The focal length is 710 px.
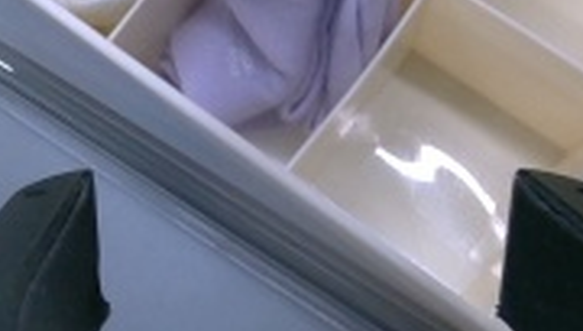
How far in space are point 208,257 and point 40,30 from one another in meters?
0.096

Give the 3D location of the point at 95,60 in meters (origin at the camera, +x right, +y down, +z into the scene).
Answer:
(-0.065, -0.035, 0.229)

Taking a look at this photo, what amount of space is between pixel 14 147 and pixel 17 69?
0.027m

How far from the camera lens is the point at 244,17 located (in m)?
0.184

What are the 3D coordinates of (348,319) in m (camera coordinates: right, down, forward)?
(0.016, 0.045, 0.207)

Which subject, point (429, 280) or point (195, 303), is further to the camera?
point (195, 303)

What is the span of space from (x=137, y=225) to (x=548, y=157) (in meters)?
0.126

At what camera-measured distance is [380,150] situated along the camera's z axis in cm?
21.8

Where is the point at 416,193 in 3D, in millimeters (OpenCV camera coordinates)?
(37, 8, 215)

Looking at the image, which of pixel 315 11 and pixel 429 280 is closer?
pixel 429 280

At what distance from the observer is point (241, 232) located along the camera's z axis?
21.4 centimetres

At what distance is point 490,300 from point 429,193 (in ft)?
0.117

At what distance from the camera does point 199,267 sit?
21.3cm

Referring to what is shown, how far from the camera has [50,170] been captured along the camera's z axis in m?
0.221

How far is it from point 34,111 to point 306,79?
9.6 cm

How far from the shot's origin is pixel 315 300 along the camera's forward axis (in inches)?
8.20

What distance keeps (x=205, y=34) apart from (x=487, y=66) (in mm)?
79

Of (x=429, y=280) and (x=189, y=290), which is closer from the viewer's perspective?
(x=429, y=280)

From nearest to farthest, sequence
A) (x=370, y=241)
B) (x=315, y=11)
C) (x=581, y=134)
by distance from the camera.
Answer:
(x=370, y=241) < (x=315, y=11) < (x=581, y=134)

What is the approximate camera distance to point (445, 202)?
21.4 centimetres

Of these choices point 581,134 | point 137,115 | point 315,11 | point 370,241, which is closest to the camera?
point 370,241

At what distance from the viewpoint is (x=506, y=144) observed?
0.216m

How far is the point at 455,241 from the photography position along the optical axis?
0.695 feet
